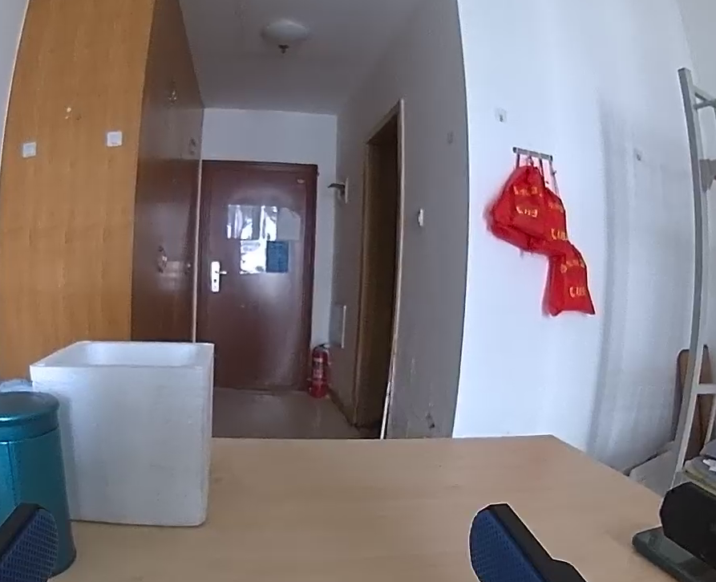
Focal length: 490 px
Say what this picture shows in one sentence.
A gripper is held over a light wooden table with a white box and a teal canister on it, in a room with a dark red door at the far end.
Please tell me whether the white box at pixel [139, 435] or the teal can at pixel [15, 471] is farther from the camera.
the white box
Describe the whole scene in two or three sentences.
A light wooden tabletop fills the foreground, with a white open-topped box and a teal canister on the left and a black object at the right edge. Behind it, tall wooden cabinets on the left and a doorway on the right lead to a closed dark red door with a fire extinguisher beside it. Red bags with yellow lettering hang from a hook rack on the white wall, and part of a metal frame is visible on the far right.
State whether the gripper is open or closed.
The gripper is open, with its two fingers spread wide apart.
